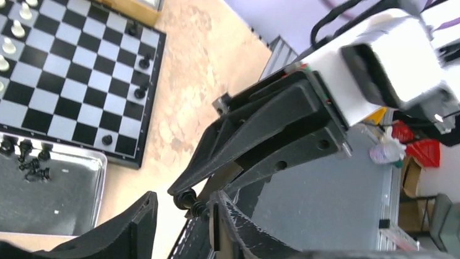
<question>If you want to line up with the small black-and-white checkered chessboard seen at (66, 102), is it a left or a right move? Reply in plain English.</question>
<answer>In this image, the small black-and-white checkered chessboard seen at (66, 102) sits on the gripper's left.</answer>
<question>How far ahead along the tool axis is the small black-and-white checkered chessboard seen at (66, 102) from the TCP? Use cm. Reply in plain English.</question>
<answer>The fingertips would draw level with the small black-and-white checkered chessboard seen at (66, 102) after a forward move of 24.0 centimetres.</answer>
